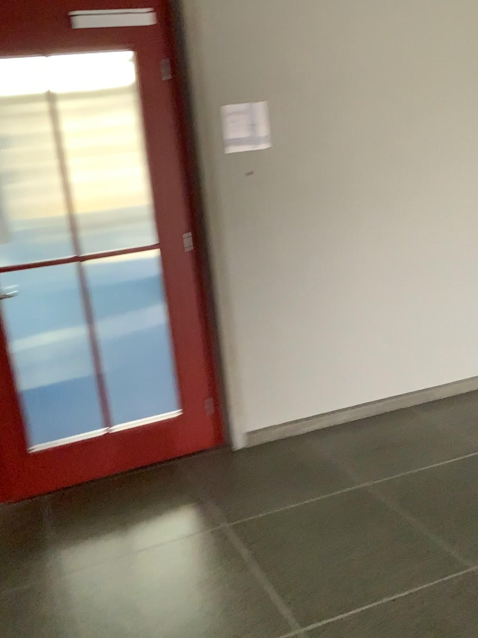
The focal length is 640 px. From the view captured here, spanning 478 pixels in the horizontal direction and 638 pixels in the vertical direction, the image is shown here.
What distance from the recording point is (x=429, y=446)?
316 centimetres

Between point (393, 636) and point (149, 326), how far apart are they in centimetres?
178

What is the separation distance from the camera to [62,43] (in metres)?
2.75

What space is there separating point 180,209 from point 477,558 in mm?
1957

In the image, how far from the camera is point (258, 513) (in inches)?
107

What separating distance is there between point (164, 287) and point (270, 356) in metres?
0.67

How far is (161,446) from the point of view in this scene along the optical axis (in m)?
3.27

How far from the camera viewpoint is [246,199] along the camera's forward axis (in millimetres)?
3151

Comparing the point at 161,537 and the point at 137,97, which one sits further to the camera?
the point at 137,97

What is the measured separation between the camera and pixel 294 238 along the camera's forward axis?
3.29 metres

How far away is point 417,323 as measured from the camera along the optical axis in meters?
3.66

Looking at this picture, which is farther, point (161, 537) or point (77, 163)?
point (77, 163)

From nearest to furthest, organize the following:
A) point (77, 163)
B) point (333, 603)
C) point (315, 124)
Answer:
point (333, 603) < point (77, 163) < point (315, 124)

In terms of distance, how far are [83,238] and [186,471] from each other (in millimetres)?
1228

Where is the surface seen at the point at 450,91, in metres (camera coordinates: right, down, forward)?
(1.13, -1.21, 3.46)

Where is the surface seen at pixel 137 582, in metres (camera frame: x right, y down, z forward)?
(-0.37, 0.97, 2.33)

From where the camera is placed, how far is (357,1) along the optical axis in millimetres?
3143

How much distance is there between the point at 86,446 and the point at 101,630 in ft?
3.77

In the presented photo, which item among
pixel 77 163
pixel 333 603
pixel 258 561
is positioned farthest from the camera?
pixel 77 163

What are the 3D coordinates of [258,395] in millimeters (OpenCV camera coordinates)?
(101, 405, 3375)

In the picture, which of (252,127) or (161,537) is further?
(252,127)

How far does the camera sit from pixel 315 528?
257 centimetres

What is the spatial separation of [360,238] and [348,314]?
0.41 m
